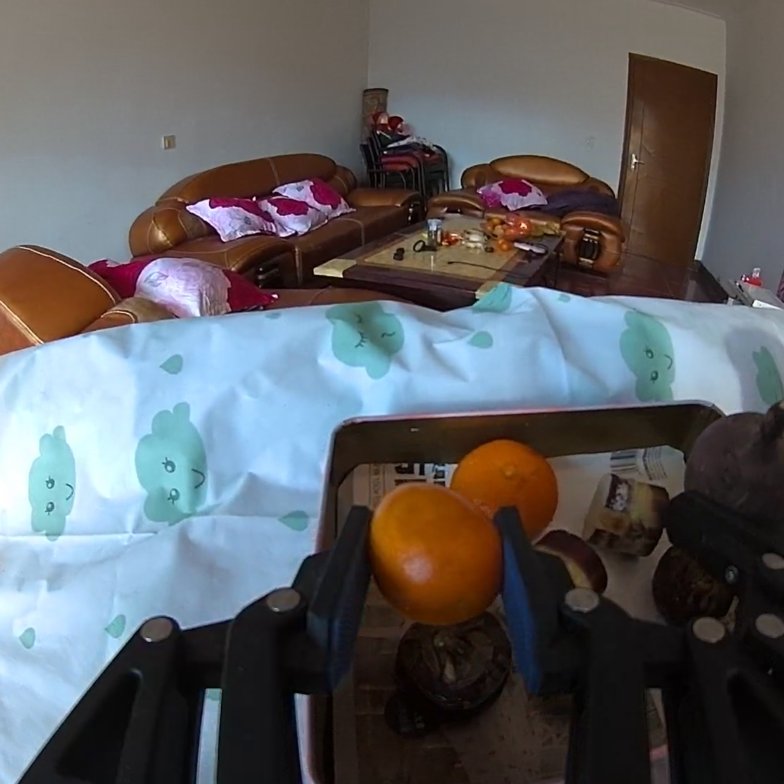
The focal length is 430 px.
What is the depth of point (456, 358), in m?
0.223
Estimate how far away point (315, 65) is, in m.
2.781
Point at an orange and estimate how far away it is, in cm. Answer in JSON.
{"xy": [435, 550], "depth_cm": 9.5}
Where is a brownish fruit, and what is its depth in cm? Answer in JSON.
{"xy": [747, 461], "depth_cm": 10.3}
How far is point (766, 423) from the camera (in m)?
0.099
